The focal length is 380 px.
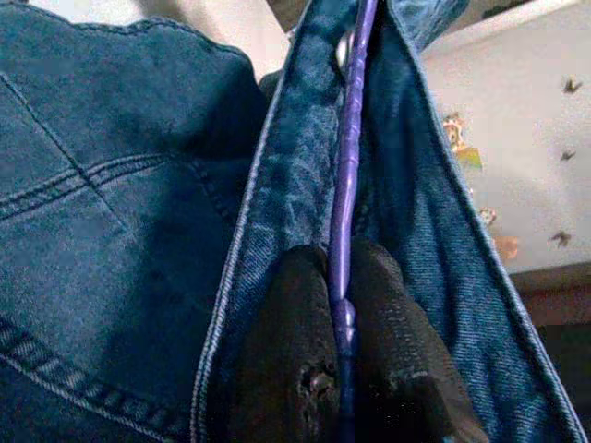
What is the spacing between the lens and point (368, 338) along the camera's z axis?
0.063 meters

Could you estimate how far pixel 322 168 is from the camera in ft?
0.412

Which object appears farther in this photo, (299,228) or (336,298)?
(299,228)

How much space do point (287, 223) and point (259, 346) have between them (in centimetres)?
4.6

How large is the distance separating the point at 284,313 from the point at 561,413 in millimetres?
58

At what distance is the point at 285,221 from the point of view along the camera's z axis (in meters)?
0.104

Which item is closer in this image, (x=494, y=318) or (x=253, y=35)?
(x=494, y=318)

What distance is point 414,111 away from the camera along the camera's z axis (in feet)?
0.419

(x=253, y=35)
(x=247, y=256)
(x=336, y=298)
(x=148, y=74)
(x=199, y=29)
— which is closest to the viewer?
(x=336, y=298)

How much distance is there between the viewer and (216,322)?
0.275ft

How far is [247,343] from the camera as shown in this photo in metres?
0.066

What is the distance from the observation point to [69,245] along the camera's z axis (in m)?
0.157

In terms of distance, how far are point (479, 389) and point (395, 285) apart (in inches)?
1.42

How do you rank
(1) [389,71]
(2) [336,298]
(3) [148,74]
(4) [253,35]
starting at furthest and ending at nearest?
(4) [253,35] > (3) [148,74] > (1) [389,71] > (2) [336,298]

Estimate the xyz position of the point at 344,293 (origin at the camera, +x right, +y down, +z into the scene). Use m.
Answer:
(0.010, 0.014, 0.073)

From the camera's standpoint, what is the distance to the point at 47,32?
8.02 inches

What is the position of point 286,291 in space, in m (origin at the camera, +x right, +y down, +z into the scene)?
(-0.001, 0.014, 0.070)

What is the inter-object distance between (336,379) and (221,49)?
29.9cm

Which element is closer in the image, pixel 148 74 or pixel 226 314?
pixel 226 314

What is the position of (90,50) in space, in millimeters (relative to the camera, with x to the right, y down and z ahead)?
(-121, -100, 222)

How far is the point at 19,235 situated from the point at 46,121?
0.063 metres

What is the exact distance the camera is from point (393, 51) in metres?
0.141

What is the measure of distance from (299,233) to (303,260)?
2.9 cm
